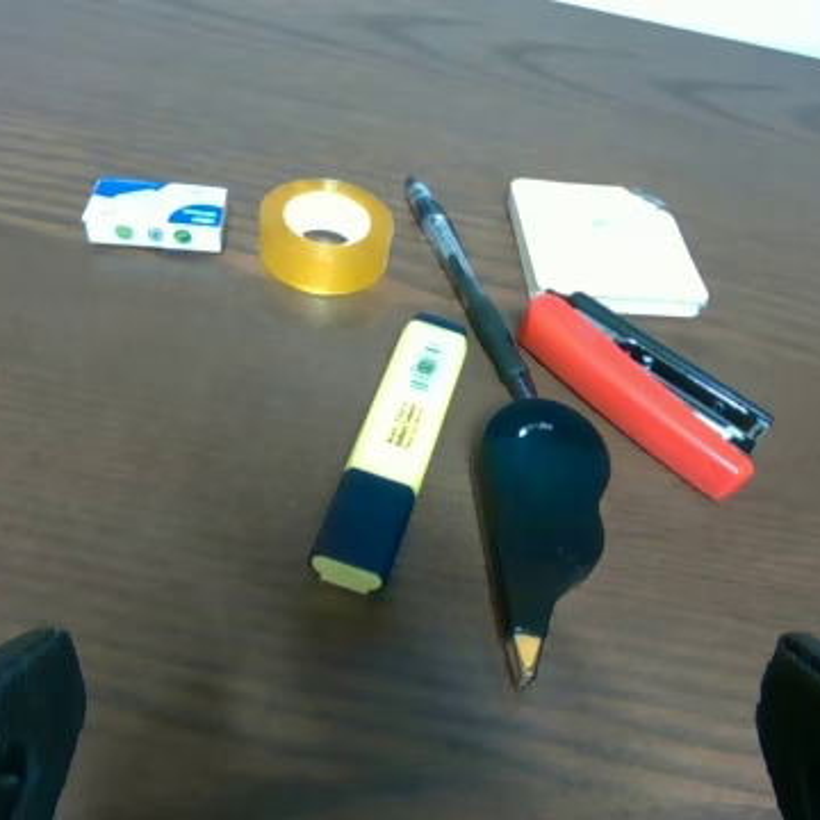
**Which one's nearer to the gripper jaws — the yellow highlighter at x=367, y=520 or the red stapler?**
yellow highlighter

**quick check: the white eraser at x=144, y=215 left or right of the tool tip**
left

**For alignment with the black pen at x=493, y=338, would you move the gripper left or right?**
right

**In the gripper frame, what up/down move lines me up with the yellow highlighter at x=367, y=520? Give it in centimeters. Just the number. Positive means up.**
-5.6

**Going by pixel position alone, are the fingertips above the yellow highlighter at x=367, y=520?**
no

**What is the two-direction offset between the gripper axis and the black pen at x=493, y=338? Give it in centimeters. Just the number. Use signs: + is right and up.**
[3.1, -3.1]

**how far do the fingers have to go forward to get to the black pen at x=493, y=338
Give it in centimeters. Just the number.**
20.5

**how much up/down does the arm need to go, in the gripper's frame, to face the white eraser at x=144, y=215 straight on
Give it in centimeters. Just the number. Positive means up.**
1.3

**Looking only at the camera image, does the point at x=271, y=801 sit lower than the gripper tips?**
yes

